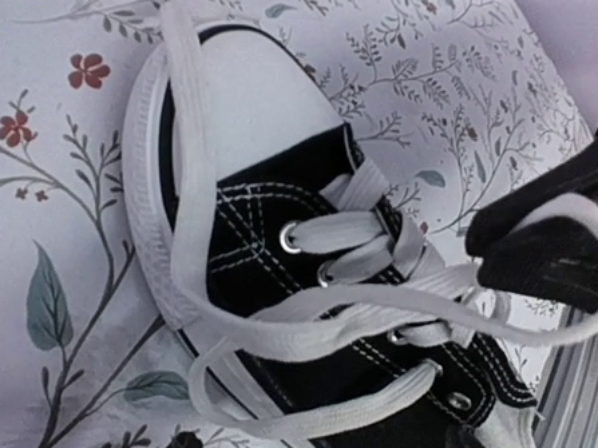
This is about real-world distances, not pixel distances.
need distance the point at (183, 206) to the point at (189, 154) 1.4 cm
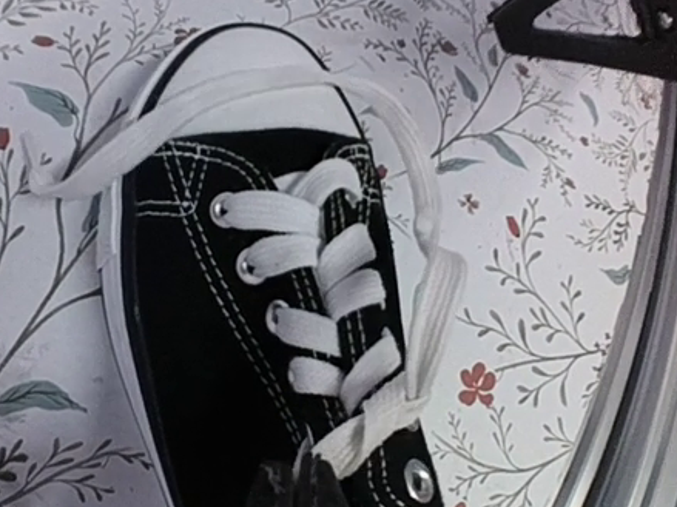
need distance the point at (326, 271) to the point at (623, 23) 43.9 cm
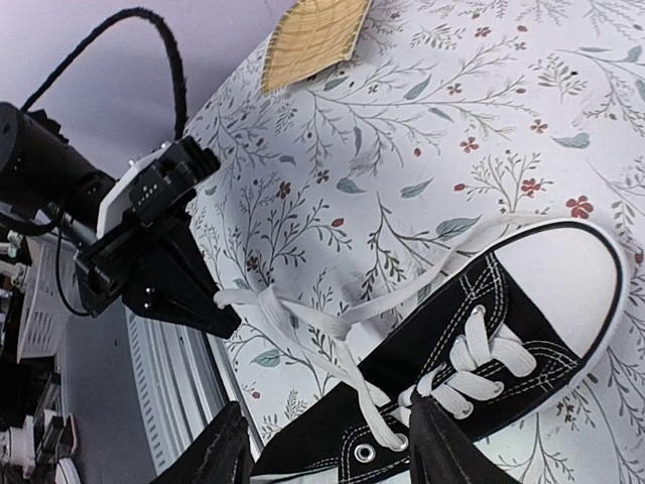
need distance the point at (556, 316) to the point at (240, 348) 24.6 cm
